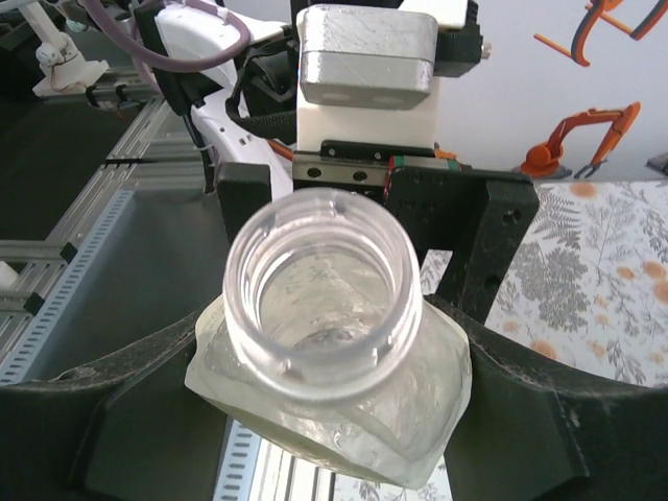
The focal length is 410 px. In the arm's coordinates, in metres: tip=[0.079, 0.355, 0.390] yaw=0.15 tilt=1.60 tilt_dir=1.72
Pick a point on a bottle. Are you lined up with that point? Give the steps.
Bottle: pixel (330, 357)
Going straight down, the gripper lands: below the image
Offset right in the image: about 0.007 m
Offset up in the image: about -0.048 m (as if seen from straight overhead; perspective puts the point's pixel above the landing spot)
Image right, in the arm's axes = (cos(yaw), sin(yaw)) = (cos(0.15), sin(0.15)) = (0.989, 0.149)
Image up, in the arm's axes = (-sin(yaw), cos(yaw)) = (-0.149, 0.989)
Move = offset right * image right + offset up * image up = 0.007 * (0.989, 0.149) + (-0.048) * (-0.149, 0.989) = (0.014, -0.046) m
New position = tip + move = (0.079, 0.355) + (0.014, -0.046) = (0.093, 0.309) m
Length of the move = sqrt(0.014^2 + (-0.046)^2) = 0.048 m
Lined up (within 0.02 m)? 0.048 >= 0.02, so no
